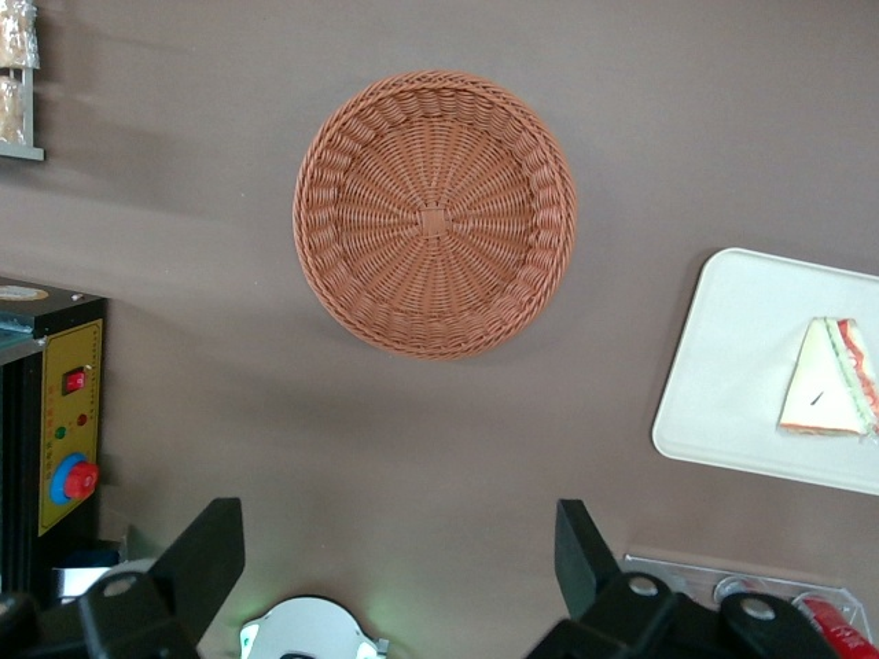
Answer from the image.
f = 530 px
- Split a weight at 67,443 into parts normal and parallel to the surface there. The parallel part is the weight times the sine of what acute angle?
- 87°.
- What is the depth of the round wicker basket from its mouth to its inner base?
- 4.5 cm.
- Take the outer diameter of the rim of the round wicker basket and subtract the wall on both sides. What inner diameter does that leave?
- 27.5 cm.
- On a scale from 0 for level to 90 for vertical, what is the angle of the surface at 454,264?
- 2°.
